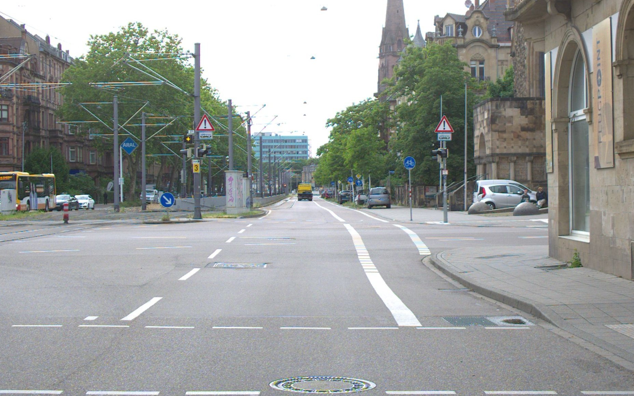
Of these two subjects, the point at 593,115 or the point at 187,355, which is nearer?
the point at 187,355

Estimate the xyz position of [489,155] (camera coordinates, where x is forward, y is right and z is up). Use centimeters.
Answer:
(7699, 1137, 278)

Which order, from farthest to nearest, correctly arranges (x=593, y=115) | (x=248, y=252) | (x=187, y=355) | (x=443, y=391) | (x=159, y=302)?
1. (x=248, y=252)
2. (x=593, y=115)
3. (x=159, y=302)
4. (x=187, y=355)
5. (x=443, y=391)

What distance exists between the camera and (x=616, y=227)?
17.7 metres

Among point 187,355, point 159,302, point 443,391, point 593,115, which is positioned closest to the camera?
point 443,391

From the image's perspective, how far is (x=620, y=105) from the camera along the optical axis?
1728cm

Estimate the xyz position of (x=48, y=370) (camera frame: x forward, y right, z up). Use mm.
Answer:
(9180, -2108, -1349)

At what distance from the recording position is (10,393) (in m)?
8.28

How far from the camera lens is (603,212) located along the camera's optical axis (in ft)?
60.7

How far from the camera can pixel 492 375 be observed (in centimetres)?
926

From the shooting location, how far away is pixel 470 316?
13539 millimetres

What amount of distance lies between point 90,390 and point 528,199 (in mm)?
57054

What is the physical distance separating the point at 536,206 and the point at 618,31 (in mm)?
38242

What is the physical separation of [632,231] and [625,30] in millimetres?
2872

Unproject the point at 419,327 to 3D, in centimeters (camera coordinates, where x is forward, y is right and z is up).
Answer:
(1247, 109, -137)

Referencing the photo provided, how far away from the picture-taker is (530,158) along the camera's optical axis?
72375mm

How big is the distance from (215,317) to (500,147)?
2371 inches

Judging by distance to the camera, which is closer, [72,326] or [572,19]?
[72,326]

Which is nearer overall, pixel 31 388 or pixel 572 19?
pixel 31 388

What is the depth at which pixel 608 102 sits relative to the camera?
18.0 metres

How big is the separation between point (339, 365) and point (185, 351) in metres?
1.58

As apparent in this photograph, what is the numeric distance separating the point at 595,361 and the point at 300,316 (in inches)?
175

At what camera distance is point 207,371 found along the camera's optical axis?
9300mm
